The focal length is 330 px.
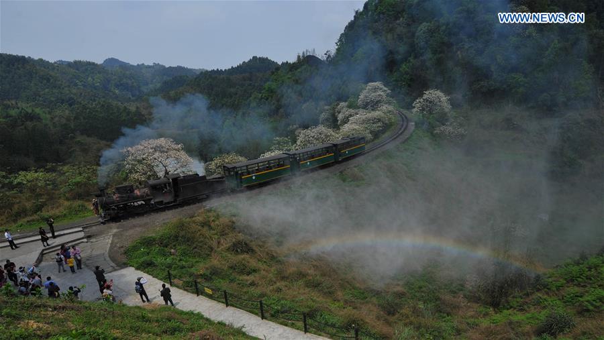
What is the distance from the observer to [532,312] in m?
14.5

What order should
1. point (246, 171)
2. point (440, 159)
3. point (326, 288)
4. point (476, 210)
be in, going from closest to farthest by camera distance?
1. point (326, 288)
2. point (246, 171)
3. point (476, 210)
4. point (440, 159)

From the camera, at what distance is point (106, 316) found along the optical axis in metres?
10.1

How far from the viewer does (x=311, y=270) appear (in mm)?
17266

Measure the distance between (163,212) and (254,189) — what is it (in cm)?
682

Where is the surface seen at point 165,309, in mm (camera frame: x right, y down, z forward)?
(-5054, 5165, 12094)

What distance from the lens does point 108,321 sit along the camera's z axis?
9.70 meters

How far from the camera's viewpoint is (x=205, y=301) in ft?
43.8

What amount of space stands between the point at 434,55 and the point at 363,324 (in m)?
60.1

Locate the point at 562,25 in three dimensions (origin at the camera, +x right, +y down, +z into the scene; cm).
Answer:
(4171, -2308, 5228)

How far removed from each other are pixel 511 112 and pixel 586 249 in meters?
31.0

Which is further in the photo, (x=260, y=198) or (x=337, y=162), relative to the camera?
(x=337, y=162)

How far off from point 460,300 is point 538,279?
4450mm

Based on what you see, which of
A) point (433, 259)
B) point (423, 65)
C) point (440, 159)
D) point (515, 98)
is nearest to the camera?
point (433, 259)

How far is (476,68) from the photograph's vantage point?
54781mm

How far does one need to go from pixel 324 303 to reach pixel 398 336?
3439mm

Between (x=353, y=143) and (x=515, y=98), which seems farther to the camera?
(x=515, y=98)

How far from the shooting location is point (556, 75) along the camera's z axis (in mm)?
47844

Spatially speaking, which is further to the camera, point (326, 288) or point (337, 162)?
point (337, 162)

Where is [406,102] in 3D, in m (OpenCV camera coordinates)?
(19.86, -12.90, 62.19)

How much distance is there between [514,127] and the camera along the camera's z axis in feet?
150

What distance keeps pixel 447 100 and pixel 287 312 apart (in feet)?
152

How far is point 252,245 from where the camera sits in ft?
61.7
